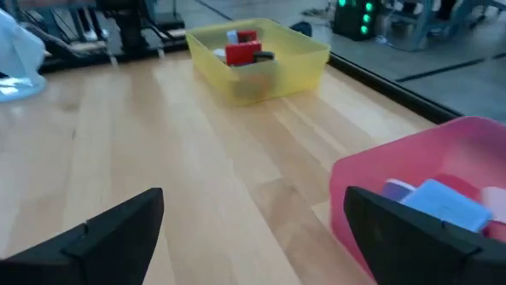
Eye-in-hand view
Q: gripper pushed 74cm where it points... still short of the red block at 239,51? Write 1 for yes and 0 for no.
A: 0
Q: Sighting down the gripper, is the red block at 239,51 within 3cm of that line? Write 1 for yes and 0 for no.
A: 0
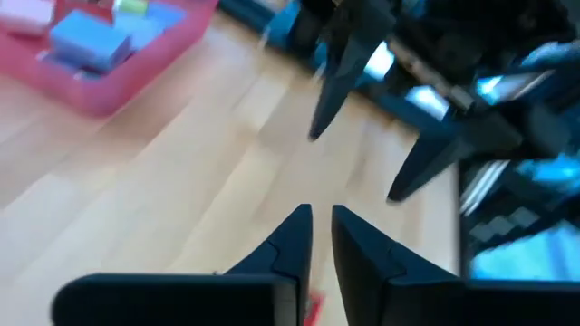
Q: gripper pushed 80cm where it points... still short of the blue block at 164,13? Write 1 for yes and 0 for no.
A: 0
